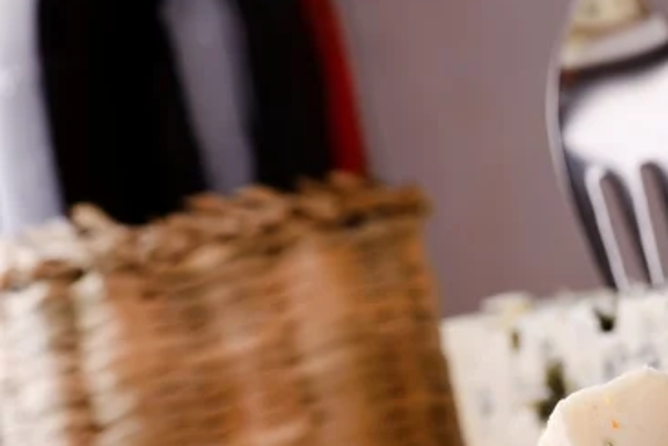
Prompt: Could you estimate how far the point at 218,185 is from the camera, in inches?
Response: 13.4 inches.

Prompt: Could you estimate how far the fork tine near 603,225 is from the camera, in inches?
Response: 13.9 inches.

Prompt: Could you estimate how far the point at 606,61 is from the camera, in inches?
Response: 14.1 inches.

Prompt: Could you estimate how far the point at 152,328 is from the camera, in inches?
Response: 13.2 inches.

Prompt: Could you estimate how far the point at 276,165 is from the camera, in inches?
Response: 13.7 inches.

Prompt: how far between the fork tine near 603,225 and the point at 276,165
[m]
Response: They're about 0.053 metres apart.

